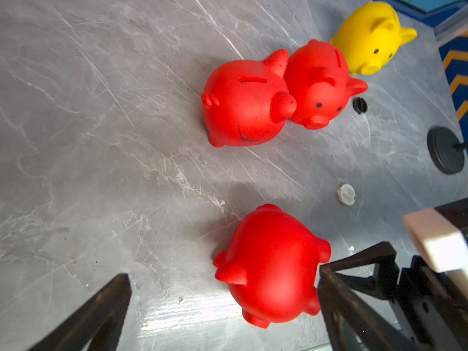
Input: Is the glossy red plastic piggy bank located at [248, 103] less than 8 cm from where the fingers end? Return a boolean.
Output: False
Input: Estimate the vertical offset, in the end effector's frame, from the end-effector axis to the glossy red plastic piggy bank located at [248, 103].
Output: Up: 5.4 cm
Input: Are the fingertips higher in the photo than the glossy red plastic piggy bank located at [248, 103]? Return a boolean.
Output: False
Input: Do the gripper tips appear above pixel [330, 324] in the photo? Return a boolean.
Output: True
